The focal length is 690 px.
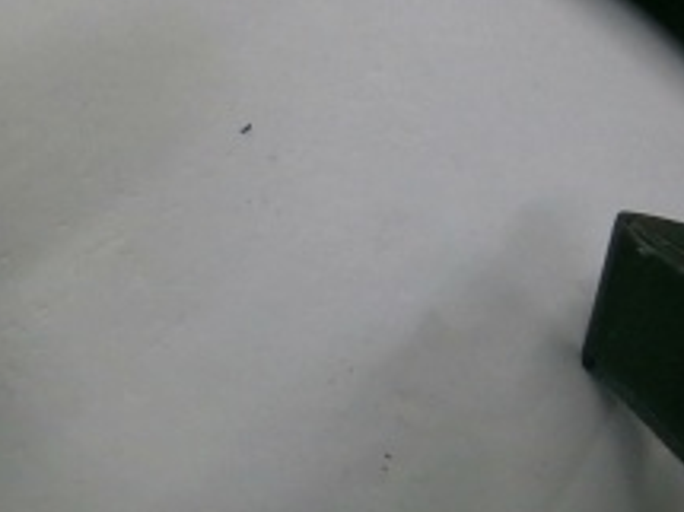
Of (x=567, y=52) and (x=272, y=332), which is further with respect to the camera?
(x=567, y=52)

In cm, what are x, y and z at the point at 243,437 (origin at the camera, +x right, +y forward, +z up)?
(-1.3, 9.1, -2.4)

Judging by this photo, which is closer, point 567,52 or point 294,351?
point 294,351

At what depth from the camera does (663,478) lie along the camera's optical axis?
0.331ft

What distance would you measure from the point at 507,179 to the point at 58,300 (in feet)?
0.235

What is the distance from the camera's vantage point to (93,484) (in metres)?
0.085

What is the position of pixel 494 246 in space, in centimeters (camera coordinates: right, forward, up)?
(2.2, 11.0, 0.1)

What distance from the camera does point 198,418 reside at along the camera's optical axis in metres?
0.091

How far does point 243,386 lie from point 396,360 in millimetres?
22

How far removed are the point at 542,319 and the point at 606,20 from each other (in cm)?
6.1

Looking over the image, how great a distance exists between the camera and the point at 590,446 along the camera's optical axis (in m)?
0.101

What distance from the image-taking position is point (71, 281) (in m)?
0.095

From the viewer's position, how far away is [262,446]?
9.1 centimetres

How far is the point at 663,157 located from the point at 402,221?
0.151 feet

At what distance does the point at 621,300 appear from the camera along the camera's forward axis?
0.086 meters

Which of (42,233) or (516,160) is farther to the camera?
(516,160)

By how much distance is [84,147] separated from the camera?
103mm

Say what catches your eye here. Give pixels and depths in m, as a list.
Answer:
- white mat [208, 192]: 0.104 m
